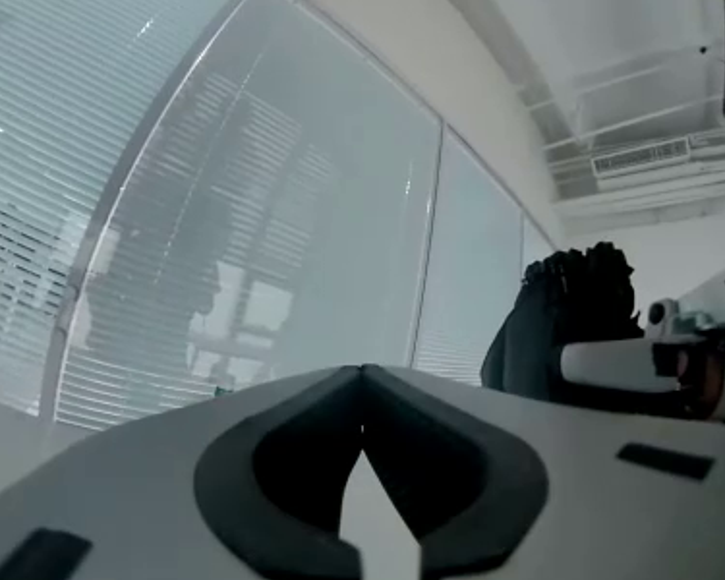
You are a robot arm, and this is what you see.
Distance to pixel (528, 240) exceeds distance to pixel (325, 24) by how much?
Options: 0.60 m | 1.19 m
1.19 m

Pixel (457, 62) farther than pixel (401, 190) by?
Options: 0.16 m | 0.33 m
0.33 m

Depth estimate for pixel (263, 238), please.
Options: 1.29 m | 2.18 m | 3.66 m | 0.77 m
0.77 m

What is the Euclidean distance between pixel (401, 190) and pixel (480, 163)?
Options: 0.78 m | 1.63 m | 0.38 m | 0.18 m
0.78 m

Find the real distance, not the image one, between pixel (470, 101) and pixel (528, 240).
Options: 2.30 m | 1.61 m | 1.13 m
1.13 m

Range to pixel (470, 101)?
Options: 2.98 m | 1.51 m
1.51 m

what is distance of pixel (480, 163) to the camera
Options: 0.77 m | 1.55 m
1.55 m

Can you estimate how far pixel (457, 62) is from pixel (263, 238)?
Options: 0.18 m | 0.38 m | 1.69 m | 0.80 m
1.69 m

